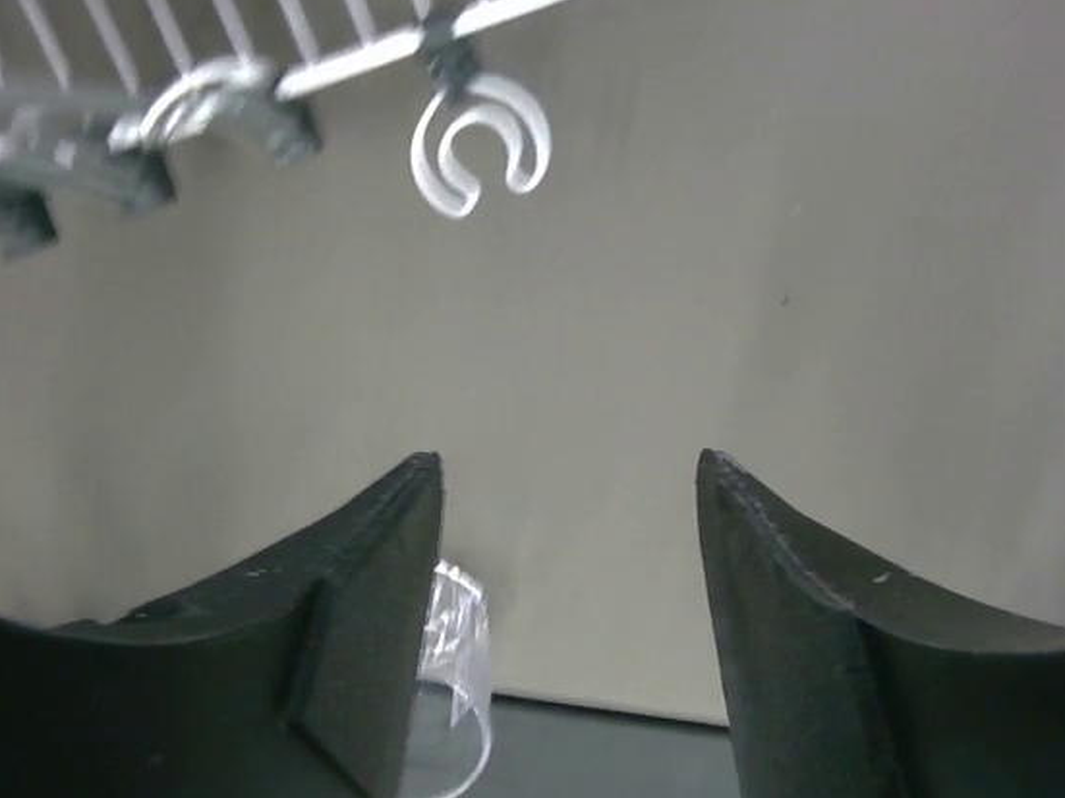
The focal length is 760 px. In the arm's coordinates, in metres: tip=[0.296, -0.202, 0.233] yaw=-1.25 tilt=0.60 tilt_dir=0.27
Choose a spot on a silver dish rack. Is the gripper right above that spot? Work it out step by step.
Silver dish rack: at (99, 43)
Where the gripper would land: (555, 287)
Offset right in the image ≈ -0.199 m
Offset up in the image ≈ 0.110 m
Image right, in the arm's axes = (cos(yaw), sin(yaw)) = (cos(-1.25), sin(-1.25)) = (0.315, -0.949)
Image up, in the arm's axes = (-sin(yaw), cos(yaw)) = (0.949, 0.315)
Move = offset right × image right + offset up × image up = -0.199 × (0.315, -0.949) + 0.110 × (0.949, 0.315) = (0.042, 0.224) m
New position = tip + move = (0.296, -0.202) + (0.042, 0.224) = (0.338, 0.022) m
Length of the move = √(0.042² + 0.224²) = 0.228 m
Lined up (within 0.02 m)? 0.228 ≥ 0.02, so no
